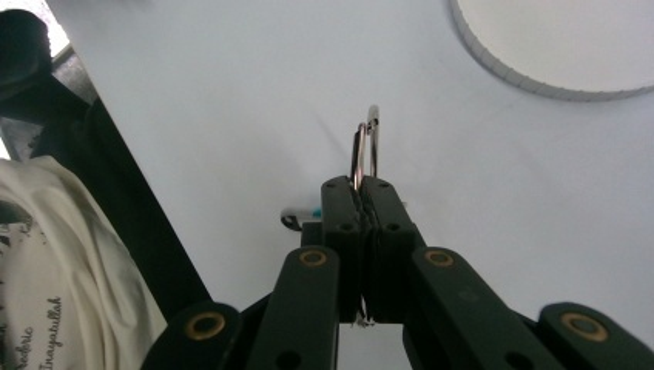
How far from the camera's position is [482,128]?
0.219m

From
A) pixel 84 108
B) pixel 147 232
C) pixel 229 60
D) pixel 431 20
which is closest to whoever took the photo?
pixel 431 20

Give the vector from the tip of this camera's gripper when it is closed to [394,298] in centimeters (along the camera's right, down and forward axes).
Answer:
(0.8, 2.1, -3.0)

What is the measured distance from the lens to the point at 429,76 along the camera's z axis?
0.751ft

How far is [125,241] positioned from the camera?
354mm

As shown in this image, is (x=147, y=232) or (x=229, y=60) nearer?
(x=229, y=60)

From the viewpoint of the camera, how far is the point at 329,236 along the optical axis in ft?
0.264

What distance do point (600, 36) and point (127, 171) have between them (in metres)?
0.424

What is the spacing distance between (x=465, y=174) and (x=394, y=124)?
0.191 feet

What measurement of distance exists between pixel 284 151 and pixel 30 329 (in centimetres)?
28.4

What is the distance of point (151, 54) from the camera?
28.1 centimetres

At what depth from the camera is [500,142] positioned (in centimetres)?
21.6

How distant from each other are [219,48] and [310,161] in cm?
12.0

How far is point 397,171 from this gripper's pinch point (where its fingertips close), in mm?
125

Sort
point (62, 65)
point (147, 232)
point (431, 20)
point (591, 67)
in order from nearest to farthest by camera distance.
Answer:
point (591, 67), point (431, 20), point (147, 232), point (62, 65)

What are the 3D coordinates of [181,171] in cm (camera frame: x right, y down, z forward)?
(-11.6, -1.0, 26.7)

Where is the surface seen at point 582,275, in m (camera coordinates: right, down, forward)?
(0.154, 0.055, 0.201)

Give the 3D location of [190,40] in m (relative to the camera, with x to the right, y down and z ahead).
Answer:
(-0.111, -0.118, 0.274)

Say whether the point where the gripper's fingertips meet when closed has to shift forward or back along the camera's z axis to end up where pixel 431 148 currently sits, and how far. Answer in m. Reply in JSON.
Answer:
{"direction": "forward", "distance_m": 0.113}

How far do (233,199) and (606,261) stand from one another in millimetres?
247

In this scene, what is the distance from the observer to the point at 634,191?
0.197m

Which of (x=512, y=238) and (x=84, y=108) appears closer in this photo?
(x=512, y=238)

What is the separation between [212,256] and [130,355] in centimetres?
15.6

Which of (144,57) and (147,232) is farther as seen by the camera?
(147,232)

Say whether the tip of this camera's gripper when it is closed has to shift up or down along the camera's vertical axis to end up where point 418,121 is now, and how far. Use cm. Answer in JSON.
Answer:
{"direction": "up", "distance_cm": 5.0}

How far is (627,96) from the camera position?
0.199 m

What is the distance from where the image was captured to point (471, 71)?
22.3 cm
